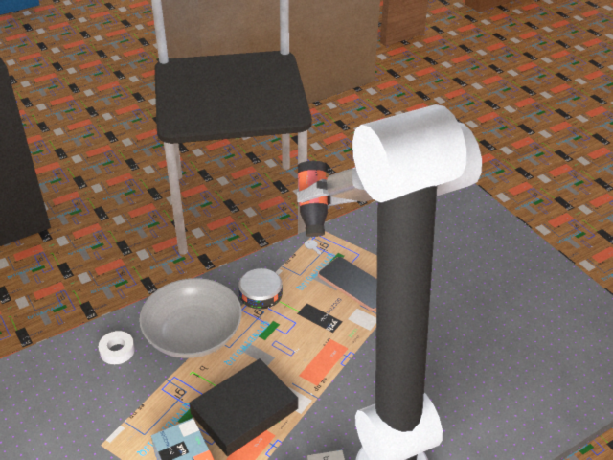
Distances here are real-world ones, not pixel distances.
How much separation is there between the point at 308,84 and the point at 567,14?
1405mm

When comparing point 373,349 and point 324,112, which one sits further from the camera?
point 324,112

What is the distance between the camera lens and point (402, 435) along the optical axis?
46.70 inches

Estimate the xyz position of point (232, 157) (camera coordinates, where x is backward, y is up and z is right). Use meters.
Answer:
(-2.945, 0.260, -0.267)

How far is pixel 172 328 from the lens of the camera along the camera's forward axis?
155.0 cm

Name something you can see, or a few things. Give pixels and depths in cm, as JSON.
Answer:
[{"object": "phone", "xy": [351, 282], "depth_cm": 163.7}, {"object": "bottle", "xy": [314, 206], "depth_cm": 126.8}]

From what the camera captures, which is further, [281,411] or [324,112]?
[324,112]

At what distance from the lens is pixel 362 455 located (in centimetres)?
131.6

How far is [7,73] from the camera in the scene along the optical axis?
226.4 cm

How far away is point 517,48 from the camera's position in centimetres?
352.8

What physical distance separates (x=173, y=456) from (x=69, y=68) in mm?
2455

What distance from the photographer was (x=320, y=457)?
127.2cm

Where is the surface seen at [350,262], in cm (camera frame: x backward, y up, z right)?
(-168.0, -6.6, 8.9)

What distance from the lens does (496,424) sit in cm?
140.3

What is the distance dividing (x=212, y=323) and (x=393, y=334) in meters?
0.567

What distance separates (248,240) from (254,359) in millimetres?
1147

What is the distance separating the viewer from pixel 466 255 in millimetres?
1709

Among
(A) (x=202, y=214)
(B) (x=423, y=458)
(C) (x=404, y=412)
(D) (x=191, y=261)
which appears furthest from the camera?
(A) (x=202, y=214)
